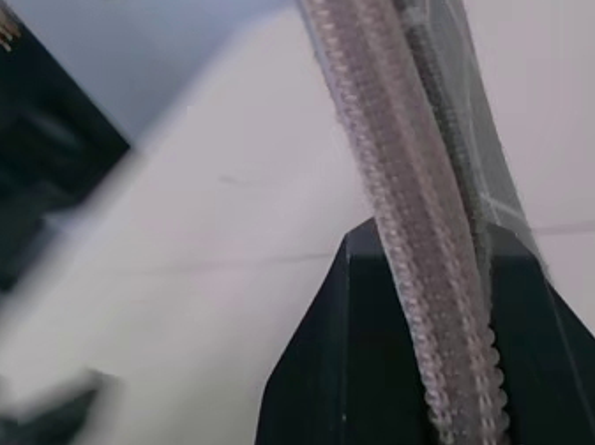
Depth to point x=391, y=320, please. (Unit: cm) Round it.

Around 7 centimeters.

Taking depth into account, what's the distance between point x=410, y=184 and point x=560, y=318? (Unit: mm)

About 22 millimeters.

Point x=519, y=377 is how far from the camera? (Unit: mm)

About 60 millimeters from the camera.

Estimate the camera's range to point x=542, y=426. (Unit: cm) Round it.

Approximately 6 centimeters.

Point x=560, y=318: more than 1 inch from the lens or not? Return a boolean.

True

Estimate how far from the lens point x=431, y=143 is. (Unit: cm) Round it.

Roughly 6 centimeters from the viewpoint.

